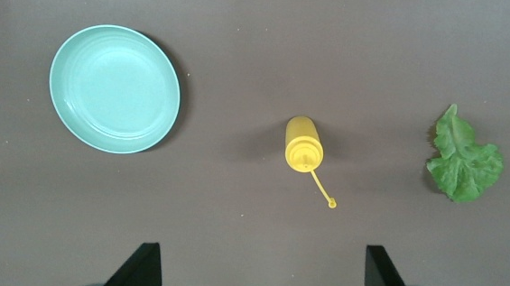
Can the hand, opened 10 inches, get around the mint-green plate seen at [115, 93]? Yes.
From the camera's point of view, which is nearer: the green lettuce leaf seen at [468, 167] or the yellow squeeze bottle seen at [303, 151]? That would be the yellow squeeze bottle.
So how far away from us is the mint-green plate seen at [115, 93] in this picture in inches? That's 22 inches.
